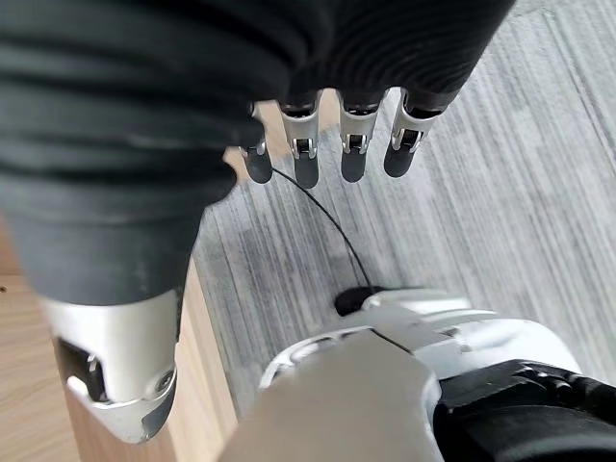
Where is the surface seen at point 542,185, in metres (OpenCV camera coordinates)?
(0.446, -0.113, 0.546)

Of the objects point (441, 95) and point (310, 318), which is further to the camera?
point (310, 318)

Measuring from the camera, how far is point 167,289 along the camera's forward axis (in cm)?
7.2

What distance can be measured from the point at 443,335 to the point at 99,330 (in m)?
0.17

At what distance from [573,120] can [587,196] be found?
139 mm

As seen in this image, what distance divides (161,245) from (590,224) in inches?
28.26

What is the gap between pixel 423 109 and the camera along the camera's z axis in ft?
0.38

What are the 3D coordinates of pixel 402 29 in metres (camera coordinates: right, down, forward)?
(0.023, -0.046, 0.064)

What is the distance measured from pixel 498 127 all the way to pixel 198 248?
0.65 metres

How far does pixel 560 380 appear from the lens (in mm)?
126

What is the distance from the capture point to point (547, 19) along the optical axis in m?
0.55

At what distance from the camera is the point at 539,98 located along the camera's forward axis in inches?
21.65

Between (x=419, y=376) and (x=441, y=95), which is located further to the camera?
(x=419, y=376)

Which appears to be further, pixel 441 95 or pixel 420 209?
pixel 420 209

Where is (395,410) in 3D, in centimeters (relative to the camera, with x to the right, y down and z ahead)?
(3.6, 5.8, 10.9)

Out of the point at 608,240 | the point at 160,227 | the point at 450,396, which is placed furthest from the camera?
the point at 608,240

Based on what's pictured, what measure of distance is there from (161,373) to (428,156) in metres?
0.62

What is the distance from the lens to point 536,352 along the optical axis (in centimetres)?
19.5

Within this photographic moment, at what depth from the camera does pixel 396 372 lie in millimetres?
131

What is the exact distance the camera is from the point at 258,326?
2.139ft

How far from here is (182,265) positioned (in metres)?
0.07

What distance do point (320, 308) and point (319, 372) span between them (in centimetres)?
48.3

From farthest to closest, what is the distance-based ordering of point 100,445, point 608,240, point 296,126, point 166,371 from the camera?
1. point 100,445
2. point 608,240
3. point 296,126
4. point 166,371
